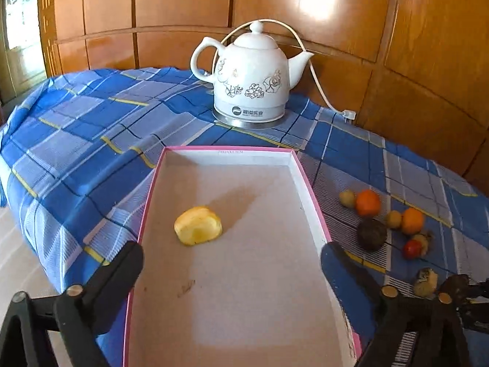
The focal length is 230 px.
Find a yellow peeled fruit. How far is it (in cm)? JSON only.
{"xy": [197, 225], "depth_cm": 22.3}
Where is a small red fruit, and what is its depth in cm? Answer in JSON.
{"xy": [413, 247], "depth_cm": 21.5}
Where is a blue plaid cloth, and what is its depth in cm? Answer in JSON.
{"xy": [77, 152], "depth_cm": 33.9}
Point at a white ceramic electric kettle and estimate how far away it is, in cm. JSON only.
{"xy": [254, 78], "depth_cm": 35.6}
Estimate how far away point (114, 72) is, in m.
0.662
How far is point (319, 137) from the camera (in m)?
0.409
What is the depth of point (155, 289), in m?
0.188
